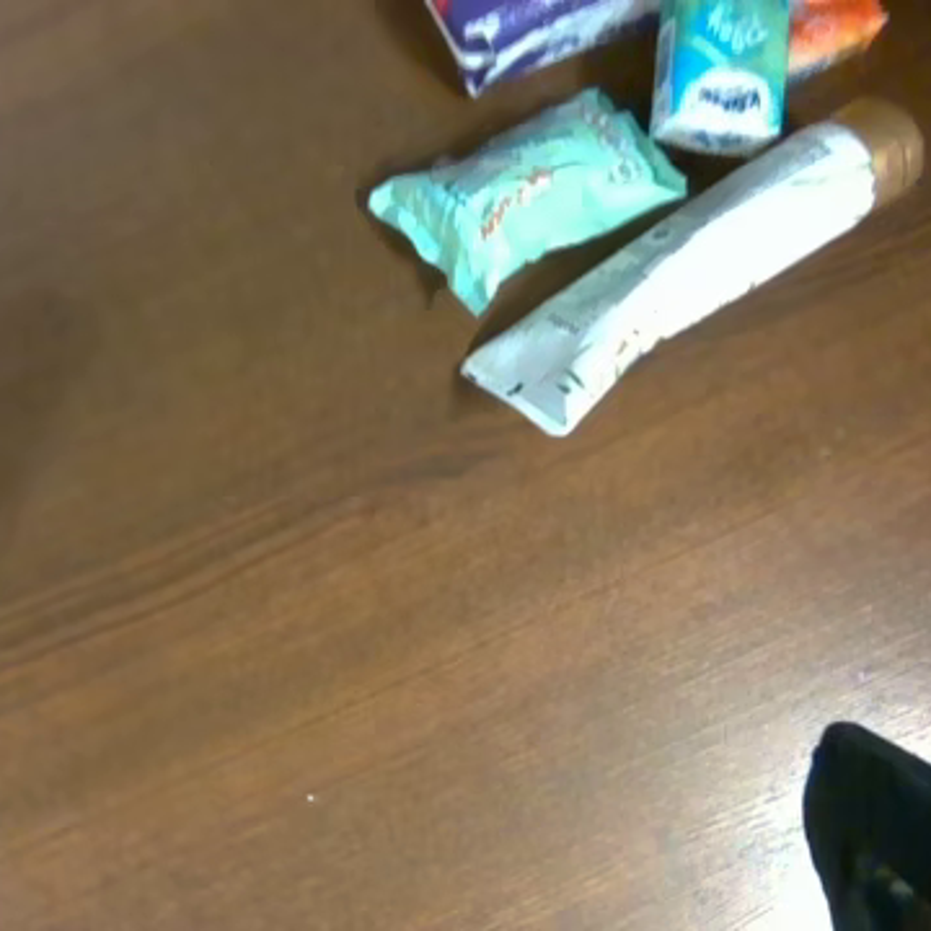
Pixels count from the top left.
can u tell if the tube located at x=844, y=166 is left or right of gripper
Right!
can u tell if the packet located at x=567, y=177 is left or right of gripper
Right!
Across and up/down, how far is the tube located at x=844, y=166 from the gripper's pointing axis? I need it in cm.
Go 19.9 cm right and 3.9 cm up.
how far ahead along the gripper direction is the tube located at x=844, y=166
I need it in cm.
30.2 cm in the pointing direction.
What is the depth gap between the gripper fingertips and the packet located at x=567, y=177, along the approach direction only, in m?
0.313 m from the fingertips.
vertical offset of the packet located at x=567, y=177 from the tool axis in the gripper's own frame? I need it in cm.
You'd move 3.3 cm up.
